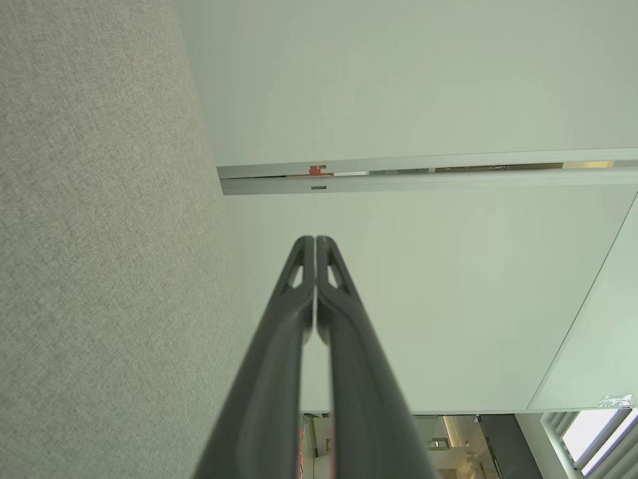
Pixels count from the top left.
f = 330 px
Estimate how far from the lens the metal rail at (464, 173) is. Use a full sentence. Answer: The camera is separated from the metal rail at (464, 173) by 29.1 in.
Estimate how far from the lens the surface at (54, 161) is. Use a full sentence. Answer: The camera is separated from the surface at (54, 161) by 6.4 in.
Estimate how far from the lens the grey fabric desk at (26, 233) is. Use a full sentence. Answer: The camera is separated from the grey fabric desk at (26, 233) by 5.8 in.
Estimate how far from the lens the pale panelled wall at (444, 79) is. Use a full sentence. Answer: The camera is separated from the pale panelled wall at (444, 79) by 24.5 in.
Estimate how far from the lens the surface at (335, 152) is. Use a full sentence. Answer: The camera is separated from the surface at (335, 152) by 27.8 in.
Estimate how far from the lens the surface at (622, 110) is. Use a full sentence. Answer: The camera is separated from the surface at (622, 110) by 25.7 in.
